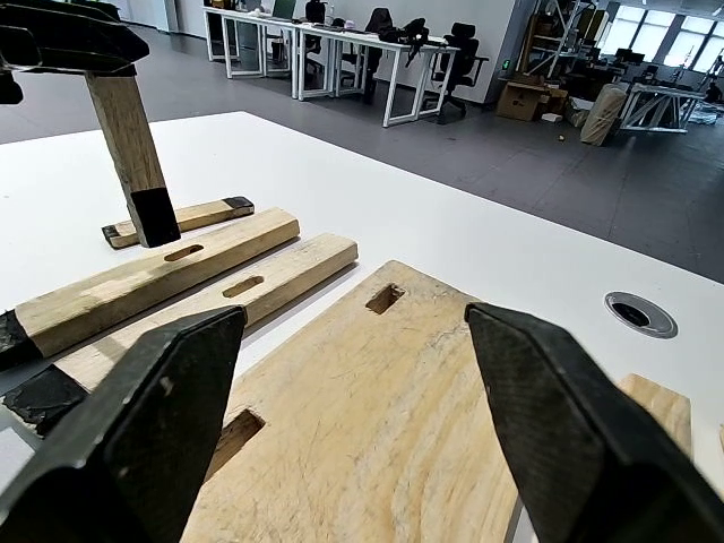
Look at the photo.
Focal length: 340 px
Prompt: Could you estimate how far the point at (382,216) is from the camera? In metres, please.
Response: 0.402 m.

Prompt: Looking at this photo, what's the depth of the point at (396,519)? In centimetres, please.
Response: It's 13.8 cm away.

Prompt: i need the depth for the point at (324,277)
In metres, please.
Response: 0.287 m from the camera.

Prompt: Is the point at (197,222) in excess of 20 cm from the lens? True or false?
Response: true

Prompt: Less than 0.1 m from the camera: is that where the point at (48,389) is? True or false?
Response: false

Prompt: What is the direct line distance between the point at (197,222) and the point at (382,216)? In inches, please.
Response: Best guess: 7.8 in.

